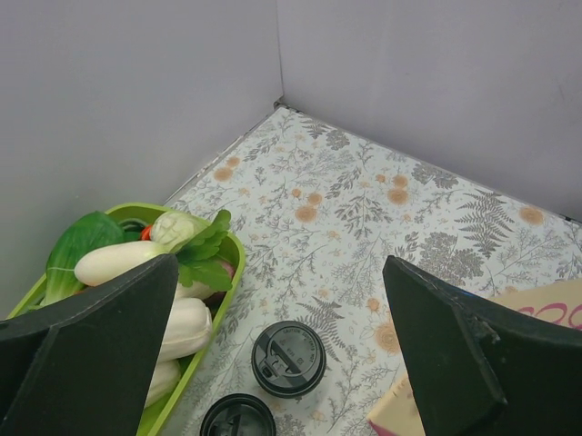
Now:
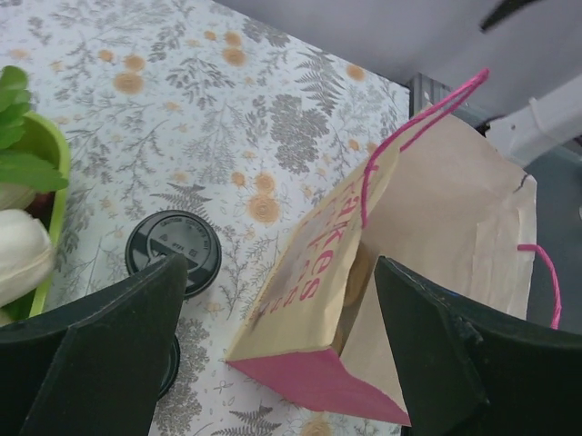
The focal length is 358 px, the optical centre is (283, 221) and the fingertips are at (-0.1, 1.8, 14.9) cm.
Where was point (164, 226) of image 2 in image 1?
[285, 333]
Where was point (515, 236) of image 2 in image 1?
out of view
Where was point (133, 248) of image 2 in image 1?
[258, 344]
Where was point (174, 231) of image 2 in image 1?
[291, 339]
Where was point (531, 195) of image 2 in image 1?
out of view
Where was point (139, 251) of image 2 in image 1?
[261, 348]
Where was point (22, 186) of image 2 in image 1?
[205, 285]
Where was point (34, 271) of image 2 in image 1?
[194, 341]
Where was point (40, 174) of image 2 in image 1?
[219, 279]
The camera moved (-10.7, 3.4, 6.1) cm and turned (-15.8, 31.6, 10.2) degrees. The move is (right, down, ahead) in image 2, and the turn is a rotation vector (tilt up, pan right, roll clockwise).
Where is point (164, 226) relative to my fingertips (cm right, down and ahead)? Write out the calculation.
Same point in image 1: (285, 333)
Lens distortion: small
With the camera's turn undone = (285, 333) rotated by (15.8, -31.6, -10.2) degrees = (85, 254)
Shift in x = 85 − 164 = -79 px
Pixels from centre = 85 − 283 = -198 px
Depth = (focal length × move right − pixels from centre × move ahead) ÷ shift = (358 × (-10.7) − (-198) × 6.1) ÷ (-79) = (-3830.6 − (-1207.8)) ÷ (-79) = -2622.8 ÷ (-79) = 33.2 cm
Right of the camera ≈ -11.2 cm
Down from the camera ≈ 0.5 cm
Offset = (right, down, depth) − fingertips = (-11.2, 0.5, 33.2) − (-0.1, 1.8, 14.9) = (-11.1, -1.3, 18.3) cm
Would closing now pinch that exact spot? no
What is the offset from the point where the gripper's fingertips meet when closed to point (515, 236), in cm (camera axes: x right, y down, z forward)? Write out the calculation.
Same point in image 1: out of view, so can't triangulate
Depth by eye ≈ 27.7 cm
Right of the camera ≈ 18.1 cm
Down from the camera ≈ 1.2 cm
Offset = (right, down, depth) − fingertips = (18.1, 1.2, 27.7) − (-0.1, 1.8, 14.9) = (18.2, -0.6, 12.8) cm
Would closing now pinch that exact spot? no
